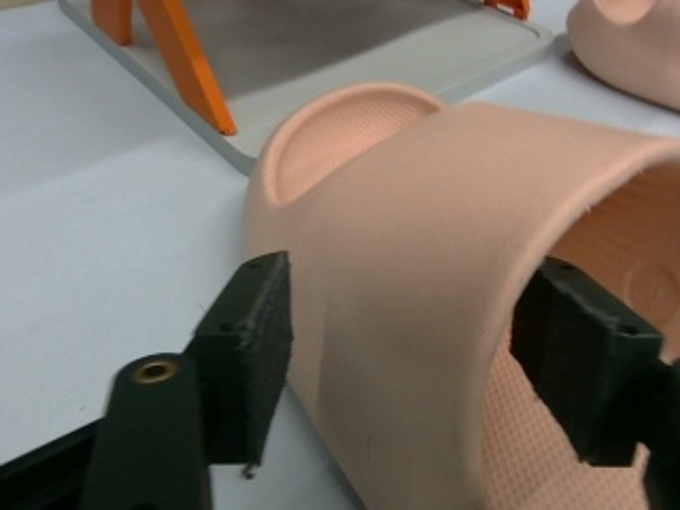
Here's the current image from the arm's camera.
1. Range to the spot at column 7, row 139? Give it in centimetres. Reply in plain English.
Roughly 22.1 centimetres from the viewpoint.
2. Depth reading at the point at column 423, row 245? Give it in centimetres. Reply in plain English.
It's about 8.7 centimetres away.
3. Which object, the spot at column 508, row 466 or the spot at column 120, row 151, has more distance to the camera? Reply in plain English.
the spot at column 120, row 151
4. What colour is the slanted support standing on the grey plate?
The slanted support is orange.
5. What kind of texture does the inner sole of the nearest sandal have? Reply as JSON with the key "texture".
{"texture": "fine grid of small bumps"}
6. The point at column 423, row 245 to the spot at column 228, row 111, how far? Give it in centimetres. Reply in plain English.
Looks like 15.1 centimetres.
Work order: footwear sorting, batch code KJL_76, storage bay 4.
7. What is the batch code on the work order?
The batch code is KJL_76.
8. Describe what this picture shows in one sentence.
A black two-fingered gripper is positioned around the side of a pink slip-on sandal on a white surface, with part of another pink item and a grey plate with upright supports behind it.
